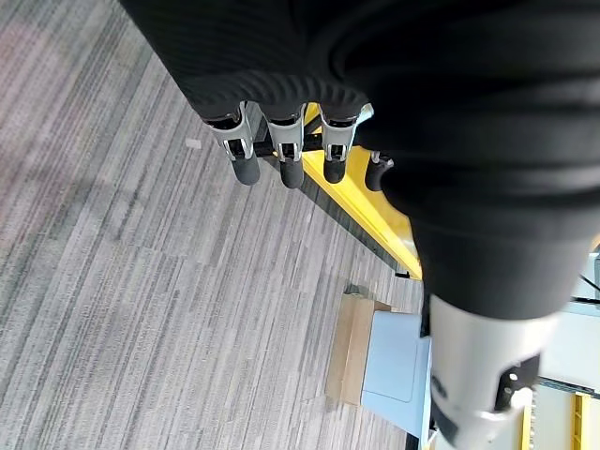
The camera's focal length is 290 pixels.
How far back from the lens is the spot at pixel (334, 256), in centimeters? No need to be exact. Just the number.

108

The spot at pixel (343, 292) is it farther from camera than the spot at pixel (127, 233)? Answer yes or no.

yes

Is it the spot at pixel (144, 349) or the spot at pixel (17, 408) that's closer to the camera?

spot at pixel (17, 408)

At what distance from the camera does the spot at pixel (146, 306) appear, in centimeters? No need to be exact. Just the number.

58

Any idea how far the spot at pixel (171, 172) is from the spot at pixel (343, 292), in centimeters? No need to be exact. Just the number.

77

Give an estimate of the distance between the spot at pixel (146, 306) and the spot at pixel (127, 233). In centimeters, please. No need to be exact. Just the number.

15

